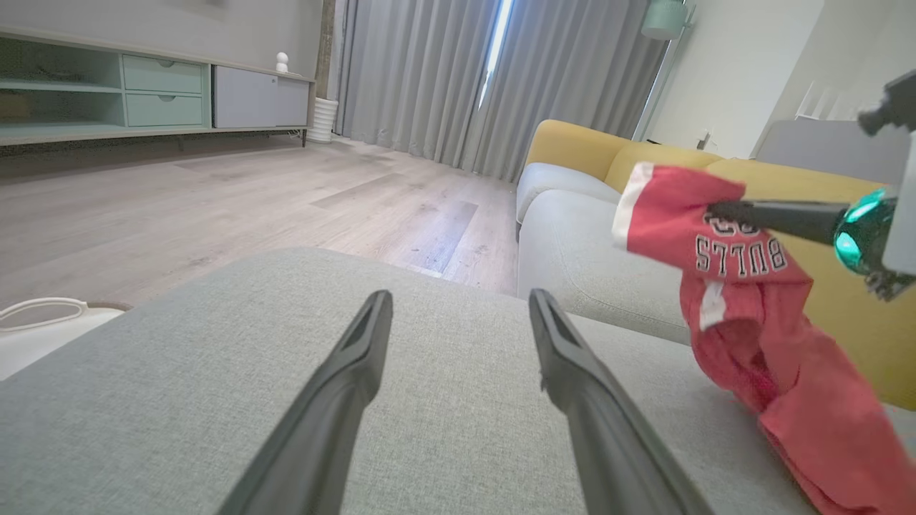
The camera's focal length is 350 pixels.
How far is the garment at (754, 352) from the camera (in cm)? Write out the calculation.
True size ≈ 8.6 cm
Edges: (712, 380), (809, 318)
Size in the image = √((809 - 712)² + (380 - 318)²) = 115 px
Distance = focal length · true size / size in the image = 350 · 8.6 / 115 = 26.2 cm
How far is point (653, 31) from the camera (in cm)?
257.8
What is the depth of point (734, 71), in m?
1.86
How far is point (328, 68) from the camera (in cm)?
288.2
